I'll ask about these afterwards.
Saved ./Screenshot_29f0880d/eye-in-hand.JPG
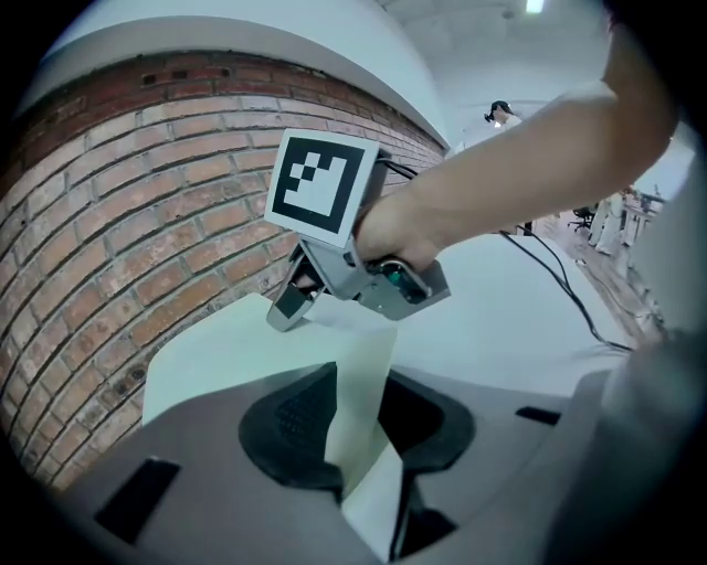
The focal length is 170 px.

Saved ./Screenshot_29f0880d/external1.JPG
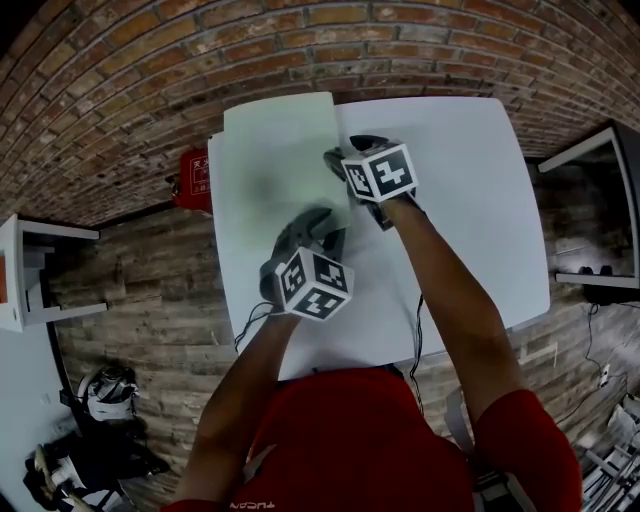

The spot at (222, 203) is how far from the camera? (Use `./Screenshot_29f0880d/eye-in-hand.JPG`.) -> 11.6 in.
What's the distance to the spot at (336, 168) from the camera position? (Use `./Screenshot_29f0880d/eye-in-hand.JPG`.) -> 3.3 in.
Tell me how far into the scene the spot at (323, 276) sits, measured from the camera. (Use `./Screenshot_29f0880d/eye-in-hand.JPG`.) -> 4.5 in.
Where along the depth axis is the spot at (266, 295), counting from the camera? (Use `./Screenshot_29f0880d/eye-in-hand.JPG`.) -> 16.3 in.
